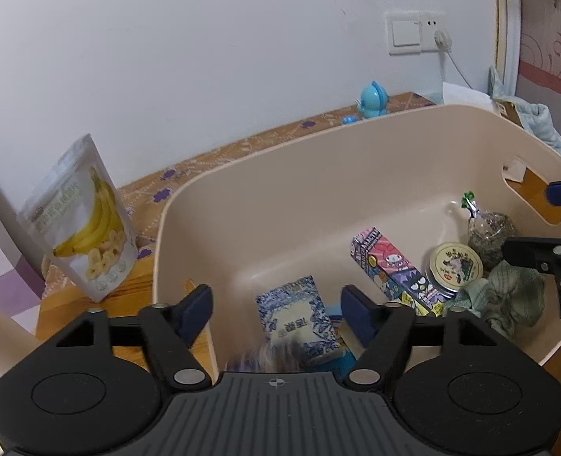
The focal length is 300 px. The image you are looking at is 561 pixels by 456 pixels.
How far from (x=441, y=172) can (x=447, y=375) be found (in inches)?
10.44

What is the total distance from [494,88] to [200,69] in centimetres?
70.4

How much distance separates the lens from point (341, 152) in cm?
22.9

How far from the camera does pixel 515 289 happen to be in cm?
16.0

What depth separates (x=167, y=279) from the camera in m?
0.16

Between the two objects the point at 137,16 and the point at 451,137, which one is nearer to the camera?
the point at 451,137

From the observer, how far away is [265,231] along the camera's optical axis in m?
0.25

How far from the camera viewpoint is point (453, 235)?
26.3 cm

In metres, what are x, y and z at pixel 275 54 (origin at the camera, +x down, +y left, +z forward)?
(-0.277, 0.007, 0.418)

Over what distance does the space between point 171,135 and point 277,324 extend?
0.38m

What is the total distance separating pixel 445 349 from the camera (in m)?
0.07

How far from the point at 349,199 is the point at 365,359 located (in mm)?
202

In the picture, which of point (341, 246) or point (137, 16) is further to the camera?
point (137, 16)

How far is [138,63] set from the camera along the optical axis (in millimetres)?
354

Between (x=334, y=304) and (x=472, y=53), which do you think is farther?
(x=472, y=53)

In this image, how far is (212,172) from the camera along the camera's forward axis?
0.21m

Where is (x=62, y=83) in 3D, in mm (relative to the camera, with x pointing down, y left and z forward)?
(-217, 331, 319)

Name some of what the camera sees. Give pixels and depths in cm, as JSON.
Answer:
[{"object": "banana-chip pouch", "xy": [83, 230], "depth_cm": 25.6}, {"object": "beige plastic bin", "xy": [278, 166], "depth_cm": 22.0}, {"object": "blue toy", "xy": [374, 100], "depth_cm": 41.8}, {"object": "blue-and-white patterned box", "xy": [298, 317], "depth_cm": 19.6}, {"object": "round tin", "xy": [455, 266], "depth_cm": 22.0}, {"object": "green checked cloth", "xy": [513, 297], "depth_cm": 16.0}]
